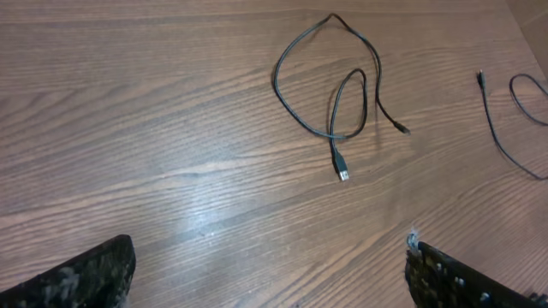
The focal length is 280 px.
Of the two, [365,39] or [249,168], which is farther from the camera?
[365,39]

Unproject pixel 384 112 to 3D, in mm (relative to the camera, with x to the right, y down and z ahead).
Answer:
(183, -71, 467)

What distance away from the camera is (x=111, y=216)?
0.296 meters

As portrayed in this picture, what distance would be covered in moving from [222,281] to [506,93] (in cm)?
71.7

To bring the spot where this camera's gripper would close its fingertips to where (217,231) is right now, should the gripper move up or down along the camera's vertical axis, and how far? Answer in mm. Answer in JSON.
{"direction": "down", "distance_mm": 58}

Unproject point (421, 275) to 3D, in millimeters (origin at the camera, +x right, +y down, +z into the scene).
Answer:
(46, 38, 87)

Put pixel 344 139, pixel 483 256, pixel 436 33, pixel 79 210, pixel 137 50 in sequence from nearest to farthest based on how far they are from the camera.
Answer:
pixel 79 210 → pixel 137 50 → pixel 344 139 → pixel 483 256 → pixel 436 33

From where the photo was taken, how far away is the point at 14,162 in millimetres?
279

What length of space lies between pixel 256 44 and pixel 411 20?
0.364 metres

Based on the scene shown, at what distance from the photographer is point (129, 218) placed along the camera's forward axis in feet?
0.987

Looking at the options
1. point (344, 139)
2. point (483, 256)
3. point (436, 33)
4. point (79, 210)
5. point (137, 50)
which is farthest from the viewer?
point (436, 33)

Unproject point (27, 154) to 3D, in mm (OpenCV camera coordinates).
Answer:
(-255, 0, 284)

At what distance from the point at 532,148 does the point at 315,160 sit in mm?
540

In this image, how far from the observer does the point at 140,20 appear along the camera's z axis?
1.201 ft

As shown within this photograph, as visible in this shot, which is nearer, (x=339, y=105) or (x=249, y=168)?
(x=249, y=168)

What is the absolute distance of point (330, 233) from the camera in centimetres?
38.0

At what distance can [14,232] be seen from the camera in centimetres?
26.5

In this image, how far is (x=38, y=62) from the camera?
1.018 feet

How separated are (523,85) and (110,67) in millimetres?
859

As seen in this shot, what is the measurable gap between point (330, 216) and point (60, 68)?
381 mm

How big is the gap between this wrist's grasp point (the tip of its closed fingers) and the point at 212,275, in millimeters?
253

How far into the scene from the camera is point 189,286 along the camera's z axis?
30.4 centimetres

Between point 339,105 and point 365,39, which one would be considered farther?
point 365,39

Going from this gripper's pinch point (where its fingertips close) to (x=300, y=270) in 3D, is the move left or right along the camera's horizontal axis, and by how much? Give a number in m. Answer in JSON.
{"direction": "right", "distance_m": 0.033}

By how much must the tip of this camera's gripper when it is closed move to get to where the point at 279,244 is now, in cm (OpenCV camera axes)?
(0.7, 8.0, 25.6)

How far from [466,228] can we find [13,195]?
0.623m

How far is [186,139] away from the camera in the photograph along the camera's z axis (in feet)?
1.133
